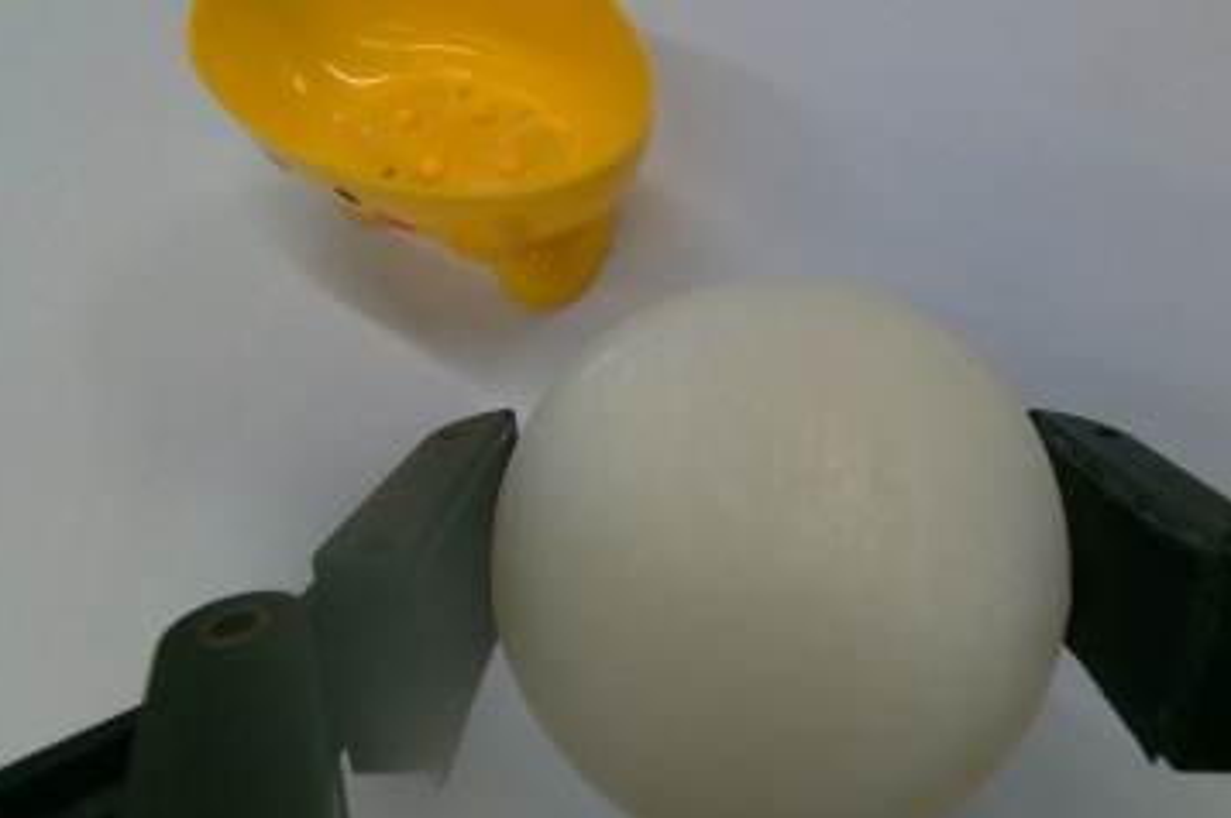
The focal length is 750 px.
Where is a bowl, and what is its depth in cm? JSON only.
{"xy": [428, 108], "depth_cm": 20.0}
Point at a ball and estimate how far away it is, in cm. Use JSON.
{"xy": [778, 548], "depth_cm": 7.1}
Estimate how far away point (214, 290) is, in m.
0.221
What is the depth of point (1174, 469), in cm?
8.0
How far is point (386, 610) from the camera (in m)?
0.066
